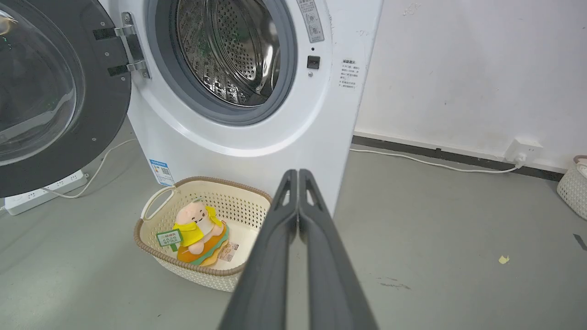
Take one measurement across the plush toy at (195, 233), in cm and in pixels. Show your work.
Physical size: about 13.6 cm
Edges: (178, 212), (212, 254)
Size in pixels = sqrt((212 - 178)^2 + (254 - 212)^2) = 54 px
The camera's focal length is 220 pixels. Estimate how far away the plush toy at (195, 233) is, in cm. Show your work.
Distance from the camera = focal length * physical size / size in pixels = 220 * 13.6 / 54 = 55.4 cm
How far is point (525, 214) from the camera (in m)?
0.74
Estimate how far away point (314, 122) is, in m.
0.46
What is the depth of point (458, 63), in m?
0.76
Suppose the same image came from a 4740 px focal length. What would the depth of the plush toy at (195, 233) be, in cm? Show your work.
Distance from the camera = focal length * physical size / size in pixels = 4740 * 13.6 / 54 = 1193.8 cm
